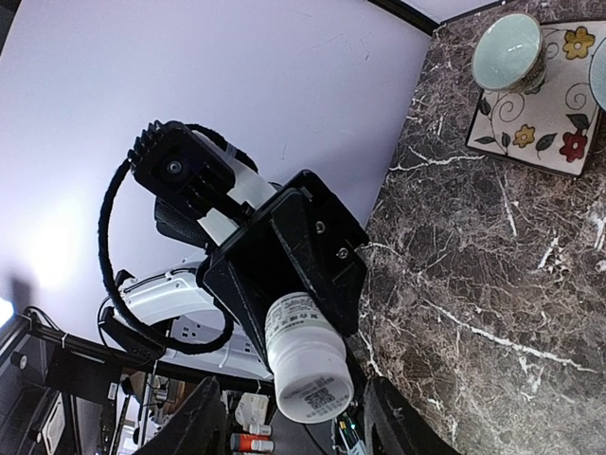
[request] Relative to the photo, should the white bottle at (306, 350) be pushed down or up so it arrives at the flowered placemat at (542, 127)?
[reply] up
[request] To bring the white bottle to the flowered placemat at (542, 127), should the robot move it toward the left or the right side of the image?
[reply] right
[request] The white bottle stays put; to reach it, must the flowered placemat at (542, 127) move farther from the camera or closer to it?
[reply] closer
